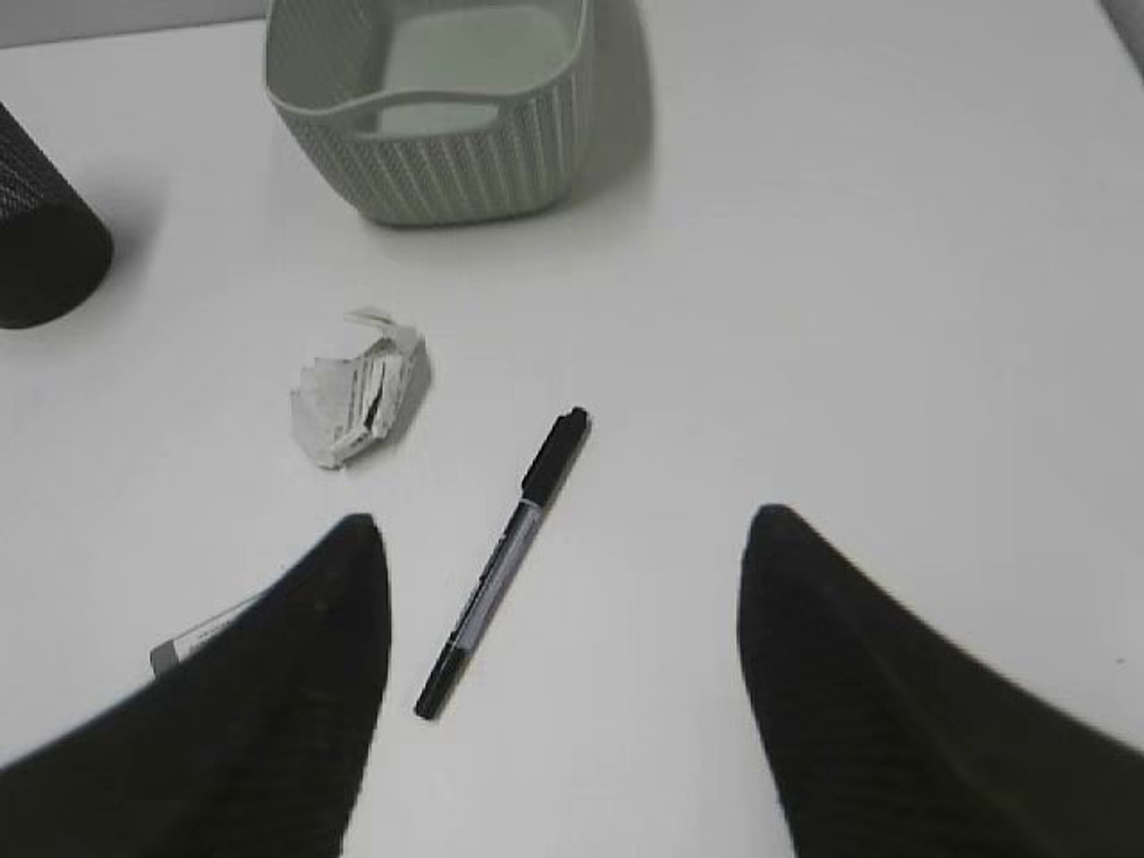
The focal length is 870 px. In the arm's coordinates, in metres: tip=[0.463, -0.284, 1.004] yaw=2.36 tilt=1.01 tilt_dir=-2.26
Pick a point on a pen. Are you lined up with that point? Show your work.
Pen: at (549, 465)
Going straight down, the gripper lands at: (647, 810)
Offset right in the image ~ -0.031 m
Offset up in the image ~ 0.128 m
Image right, in the arm's axes = (cos(yaw), sin(yaw)) = (cos(2.36), sin(2.36)) = (-0.710, 0.704)
Image up, in the arm's axes = (-sin(yaw), cos(yaw)) = (-0.704, -0.710)
Move = offset right * image right + offset up * image up = -0.031 * (-0.710, 0.704) + 0.128 * (-0.704, -0.710) = (-0.068, -0.113) m
Target = tip + move = (0.463, -0.284) + (-0.068, -0.113) = (0.395, -0.397) m
Distance to move = sqrt((-0.068)**2 + (-0.113)**2) = 0.132 m
Lined up (within 0.02 m)? 0.132 >= 0.02, so no
